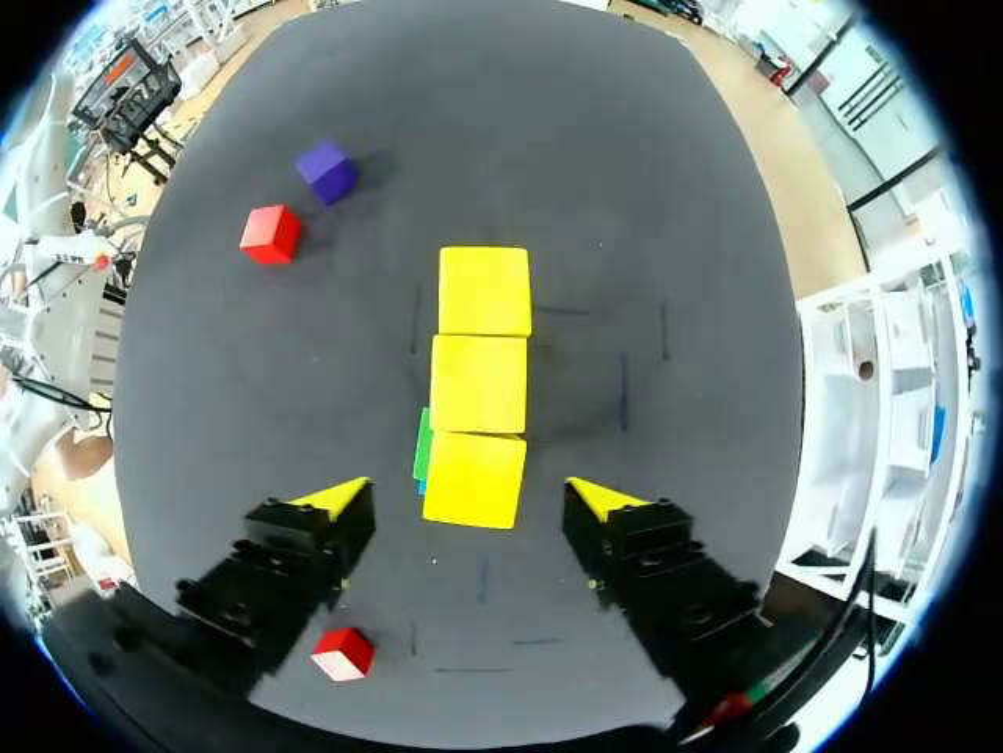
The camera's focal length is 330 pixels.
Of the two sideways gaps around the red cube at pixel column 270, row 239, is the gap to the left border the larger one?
no

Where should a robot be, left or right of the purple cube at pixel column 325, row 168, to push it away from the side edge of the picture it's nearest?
left

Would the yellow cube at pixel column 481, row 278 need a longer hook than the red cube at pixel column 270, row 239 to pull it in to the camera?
no

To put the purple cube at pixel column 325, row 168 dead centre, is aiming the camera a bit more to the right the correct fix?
no

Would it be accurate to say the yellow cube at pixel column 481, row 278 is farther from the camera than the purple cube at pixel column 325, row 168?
no

